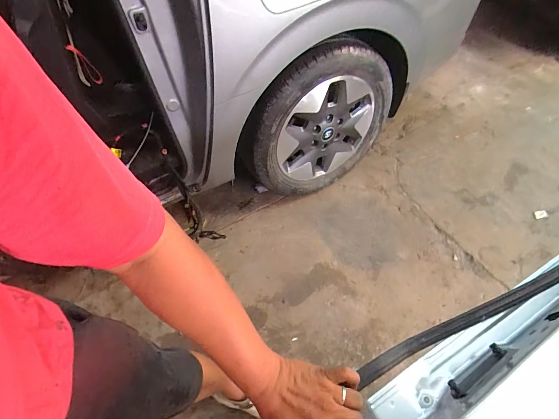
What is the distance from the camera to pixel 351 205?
5.088ft

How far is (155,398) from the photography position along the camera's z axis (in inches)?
24.04

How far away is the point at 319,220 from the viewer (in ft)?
4.892

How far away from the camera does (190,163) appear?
112.6cm

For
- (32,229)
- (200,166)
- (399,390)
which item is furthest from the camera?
(200,166)

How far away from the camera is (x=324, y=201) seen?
1537 millimetres

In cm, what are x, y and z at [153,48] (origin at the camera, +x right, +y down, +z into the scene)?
(-33.4, -42.6, 85.3)

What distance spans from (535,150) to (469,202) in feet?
1.842

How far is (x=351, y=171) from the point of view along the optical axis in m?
1.648

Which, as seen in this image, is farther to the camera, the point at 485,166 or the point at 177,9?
the point at 485,166

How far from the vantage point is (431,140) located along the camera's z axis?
183.8 centimetres

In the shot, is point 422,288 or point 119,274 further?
point 422,288

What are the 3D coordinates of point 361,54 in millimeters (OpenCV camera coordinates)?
(312, -590, 1225)

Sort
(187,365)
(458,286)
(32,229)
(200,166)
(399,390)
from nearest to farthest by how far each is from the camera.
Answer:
(32,229)
(399,390)
(187,365)
(200,166)
(458,286)

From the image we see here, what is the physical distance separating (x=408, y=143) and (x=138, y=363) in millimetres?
1710

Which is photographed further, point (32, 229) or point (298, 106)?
point (298, 106)

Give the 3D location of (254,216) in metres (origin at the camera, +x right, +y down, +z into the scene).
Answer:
(-0.116, 0.033, 1.504)

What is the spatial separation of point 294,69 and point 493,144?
1370 millimetres

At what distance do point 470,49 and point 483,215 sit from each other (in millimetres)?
1497

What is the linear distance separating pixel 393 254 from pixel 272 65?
0.911 meters

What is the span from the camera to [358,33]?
1.140m

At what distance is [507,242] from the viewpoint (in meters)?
1.395

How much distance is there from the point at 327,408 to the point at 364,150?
1354 millimetres
